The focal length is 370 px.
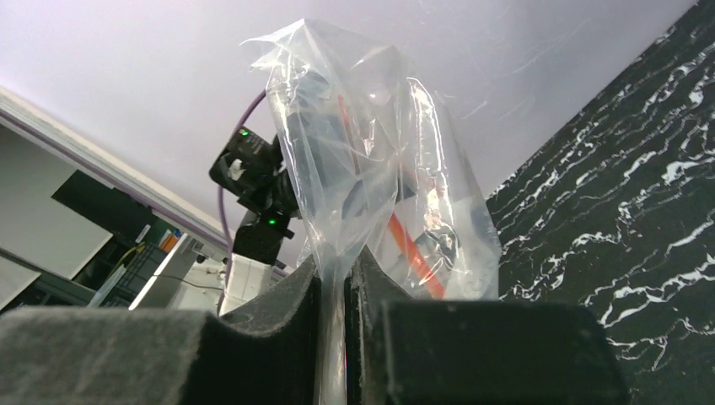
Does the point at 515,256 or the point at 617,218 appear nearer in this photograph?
the point at 617,218

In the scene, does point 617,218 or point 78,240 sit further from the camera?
point 78,240

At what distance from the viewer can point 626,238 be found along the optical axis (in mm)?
496

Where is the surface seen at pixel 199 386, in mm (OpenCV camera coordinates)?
(-15, 17, 35)

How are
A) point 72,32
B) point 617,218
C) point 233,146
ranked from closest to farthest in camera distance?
point 233,146 < point 617,218 < point 72,32

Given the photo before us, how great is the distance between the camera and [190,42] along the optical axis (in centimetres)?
64.8

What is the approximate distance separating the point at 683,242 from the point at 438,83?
0.459 m

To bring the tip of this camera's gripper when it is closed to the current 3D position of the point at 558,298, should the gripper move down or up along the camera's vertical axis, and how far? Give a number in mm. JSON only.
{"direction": "down", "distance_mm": 115}

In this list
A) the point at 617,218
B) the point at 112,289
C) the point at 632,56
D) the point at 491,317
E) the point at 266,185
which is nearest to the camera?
the point at 491,317

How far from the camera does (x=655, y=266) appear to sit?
448 mm

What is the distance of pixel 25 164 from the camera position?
2731 millimetres

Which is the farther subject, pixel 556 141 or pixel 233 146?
pixel 556 141

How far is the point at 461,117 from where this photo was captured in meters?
0.746

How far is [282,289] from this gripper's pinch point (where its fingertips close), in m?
0.058

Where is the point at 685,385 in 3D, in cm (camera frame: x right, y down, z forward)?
(32.9, 18.0, 36.5)

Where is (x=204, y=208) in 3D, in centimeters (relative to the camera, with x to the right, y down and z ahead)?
(-33.8, 0.6, 80.4)

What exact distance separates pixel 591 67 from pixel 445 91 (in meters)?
0.295

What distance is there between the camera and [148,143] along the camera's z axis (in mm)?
730

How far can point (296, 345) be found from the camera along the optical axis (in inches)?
2.81

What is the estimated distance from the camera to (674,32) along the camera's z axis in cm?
64.8

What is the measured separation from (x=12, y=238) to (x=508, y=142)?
3.295m

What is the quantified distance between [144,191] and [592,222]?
82.2 centimetres

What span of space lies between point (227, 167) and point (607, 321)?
0.493 m

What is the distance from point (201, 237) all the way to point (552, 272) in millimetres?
679

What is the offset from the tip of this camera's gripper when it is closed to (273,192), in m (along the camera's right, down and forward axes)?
(-0.087, -0.032, 0.264)

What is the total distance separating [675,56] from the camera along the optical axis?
24.11 inches

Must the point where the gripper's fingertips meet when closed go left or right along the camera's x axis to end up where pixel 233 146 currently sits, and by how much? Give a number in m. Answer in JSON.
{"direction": "left", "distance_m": 0.121}
